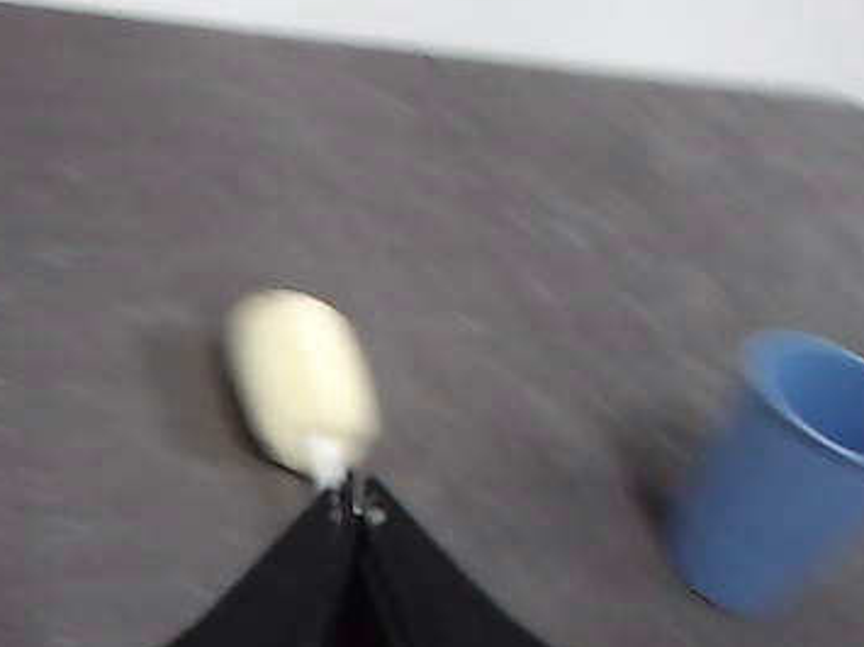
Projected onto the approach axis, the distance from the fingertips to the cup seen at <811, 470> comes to 10.2 inches.
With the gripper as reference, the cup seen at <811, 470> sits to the right.
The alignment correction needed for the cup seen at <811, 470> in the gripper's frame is 6.9 inches to the right and 5.5 inches down.
